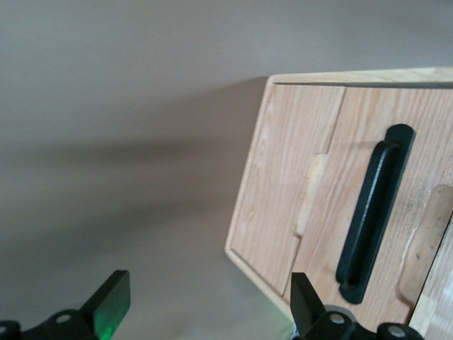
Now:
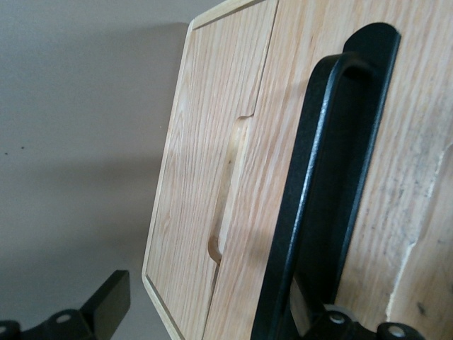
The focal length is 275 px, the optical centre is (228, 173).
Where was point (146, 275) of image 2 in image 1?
[231, 249]
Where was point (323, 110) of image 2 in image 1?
[378, 169]
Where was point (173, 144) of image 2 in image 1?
[257, 160]
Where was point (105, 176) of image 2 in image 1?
[210, 180]
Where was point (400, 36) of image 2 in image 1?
[415, 133]
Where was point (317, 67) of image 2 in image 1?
[376, 148]
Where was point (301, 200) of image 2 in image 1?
[366, 207]
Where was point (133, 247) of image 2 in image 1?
[221, 229]
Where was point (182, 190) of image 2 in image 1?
[267, 193]
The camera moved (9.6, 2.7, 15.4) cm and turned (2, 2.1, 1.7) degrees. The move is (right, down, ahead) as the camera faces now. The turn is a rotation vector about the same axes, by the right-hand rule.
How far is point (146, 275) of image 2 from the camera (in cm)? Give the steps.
Match in image 1: (231, 249)
Lens distortion: small
Corrected for the turn = (231, 249) rotated by (-2, -2.1, -1.7) degrees = (223, 259)
Disparity in x = 223 − 146 = 77 px
Pixels from centre = 223 − 228 = -5 px
Depth = (focal length × move right − pixels from centre × move ahead) / disparity = (275 × 9.6 − (-5) × 15.4) / 77 = (2640 − (-77)) / 77 = 2717 / 77 = 35.3 cm
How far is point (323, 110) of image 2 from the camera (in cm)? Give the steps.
Match in image 1: (378, 169)
Lens distortion: small
Corrected for the turn = (378, 169) rotated by (-2, -2.1, -1.7) degrees = (365, 174)
Disparity in y = 174 − 110 = 64 px
Pixels from centre = 174 − 173 = 1 px
Depth = (focal length × move down − pixels from centre × move ahead) / disparity = (275 × 2.7 − 1 × 15.4) / 64 = (742.5 − 15.4) / 64 = 727.1 / 64 = 11.4 cm
